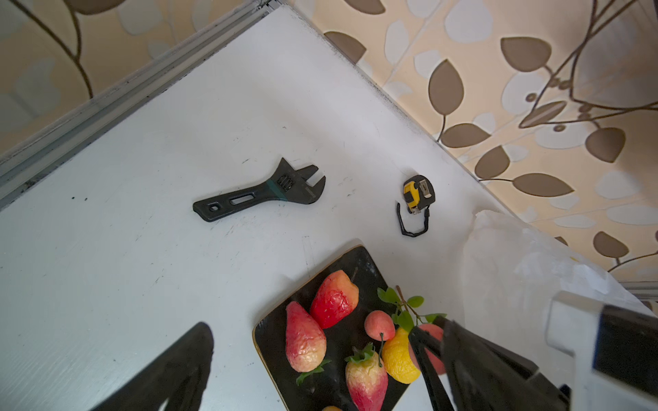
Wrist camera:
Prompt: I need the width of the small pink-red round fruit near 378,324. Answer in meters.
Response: ~0.040 m

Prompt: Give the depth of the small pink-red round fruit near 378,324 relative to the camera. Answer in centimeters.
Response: ~32.2 cm

